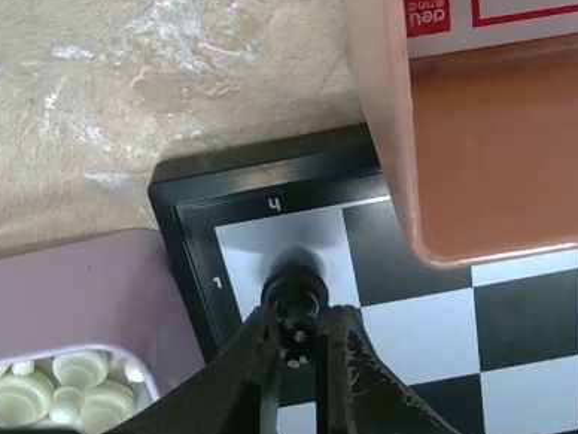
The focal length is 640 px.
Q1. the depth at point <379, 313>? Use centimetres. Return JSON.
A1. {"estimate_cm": 17.7}

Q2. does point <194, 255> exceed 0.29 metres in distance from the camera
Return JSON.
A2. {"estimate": false}

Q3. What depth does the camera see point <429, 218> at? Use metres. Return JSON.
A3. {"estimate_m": 0.093}

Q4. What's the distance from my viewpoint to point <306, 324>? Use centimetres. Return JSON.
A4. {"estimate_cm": 14.4}

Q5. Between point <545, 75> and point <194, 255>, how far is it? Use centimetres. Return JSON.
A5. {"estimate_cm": 9.7}

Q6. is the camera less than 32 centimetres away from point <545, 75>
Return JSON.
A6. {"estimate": true}

